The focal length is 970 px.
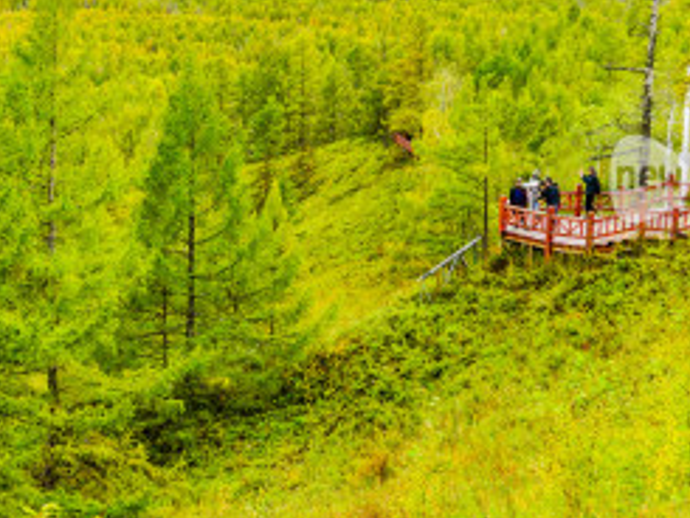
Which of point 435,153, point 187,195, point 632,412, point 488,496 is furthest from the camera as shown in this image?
point 435,153

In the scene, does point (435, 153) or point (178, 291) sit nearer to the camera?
point (178, 291)

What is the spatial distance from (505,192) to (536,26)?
37444mm

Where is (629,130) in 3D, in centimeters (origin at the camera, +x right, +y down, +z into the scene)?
(839, -412, 3315)

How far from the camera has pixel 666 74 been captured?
3391cm

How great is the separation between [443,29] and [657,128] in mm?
39029

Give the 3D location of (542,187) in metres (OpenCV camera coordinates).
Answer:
(4.97, -2.03, 28.24)

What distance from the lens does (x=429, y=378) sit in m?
22.5

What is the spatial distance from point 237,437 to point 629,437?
11.1 metres

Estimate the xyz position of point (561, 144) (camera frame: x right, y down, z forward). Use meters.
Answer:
(6.79, -3.91, 34.94)

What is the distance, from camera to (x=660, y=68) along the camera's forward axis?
35910mm

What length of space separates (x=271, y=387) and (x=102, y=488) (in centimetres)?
621

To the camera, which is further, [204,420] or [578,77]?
[578,77]

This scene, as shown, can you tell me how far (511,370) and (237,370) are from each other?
784 cm

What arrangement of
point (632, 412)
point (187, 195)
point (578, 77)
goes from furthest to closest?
point (578, 77) → point (187, 195) → point (632, 412)

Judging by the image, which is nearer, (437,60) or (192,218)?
(192,218)

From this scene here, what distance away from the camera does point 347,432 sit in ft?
70.5

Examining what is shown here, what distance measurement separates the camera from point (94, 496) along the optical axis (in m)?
19.8

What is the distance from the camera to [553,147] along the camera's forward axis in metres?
34.3

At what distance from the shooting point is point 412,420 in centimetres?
2052

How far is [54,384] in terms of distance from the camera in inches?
816

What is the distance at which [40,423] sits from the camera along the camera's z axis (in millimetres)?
15774

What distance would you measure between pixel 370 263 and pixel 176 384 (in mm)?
21898
